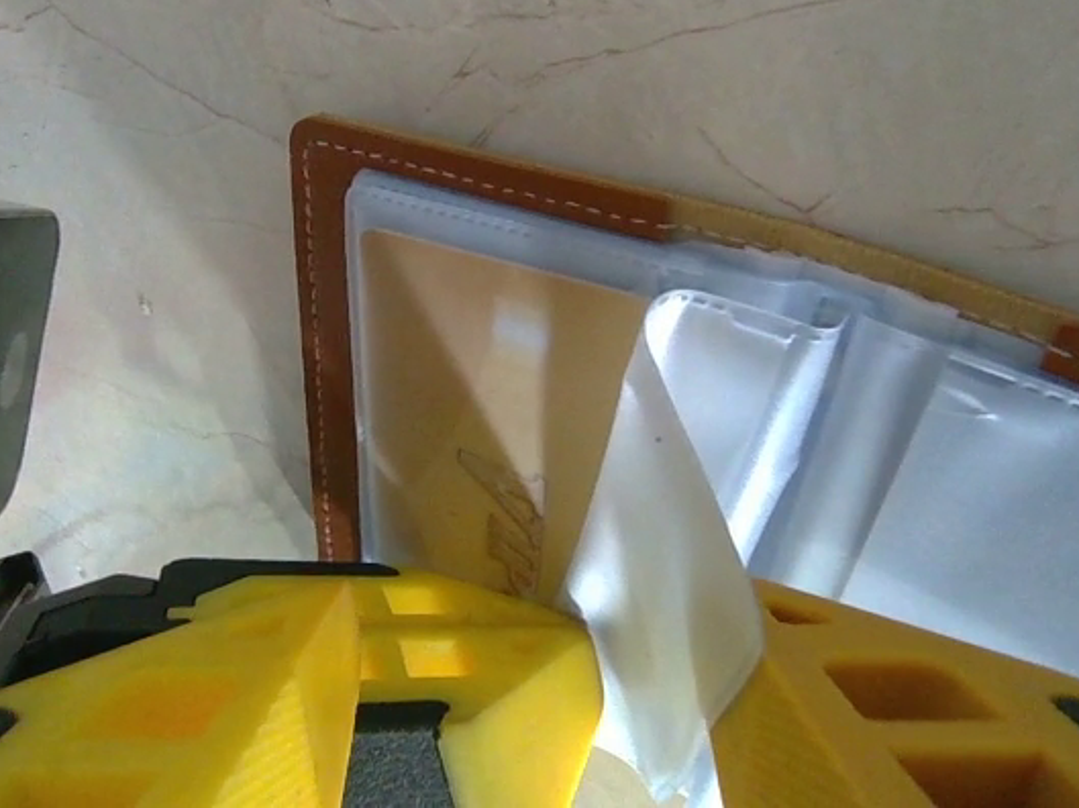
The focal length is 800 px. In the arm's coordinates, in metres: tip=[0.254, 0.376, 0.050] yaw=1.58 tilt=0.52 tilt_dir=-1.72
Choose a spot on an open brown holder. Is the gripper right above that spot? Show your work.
Open brown holder: at (329, 339)
Going straight down, the gripper lands at: (604, 521)
Error right in the picture ≈ -0.057 m
Error up in the picture ≈ 0.014 m
Picture right, in the arm's axes = (cos(yaw), sin(yaw)) = (cos(1.58), sin(1.58)) = (-0.009, 1.000)
Picture up, in the arm's axes = (-sin(yaw), cos(yaw)) = (-1.000, -0.009)
Move = error right × picture right + error up × picture up = -0.057 × (-0.009, 1.000) + 0.014 × (-1.000, -0.009) = (-0.013, -0.057) m
Target = tip + move = (0.254, 0.376) + (-0.013, -0.057) = (0.241, 0.319) m
Length of the move = √((-0.013)² + (-0.057)²) = 0.058 m
Lined up (within 0.02 m)? 0.058 ≥ 0.02, so no
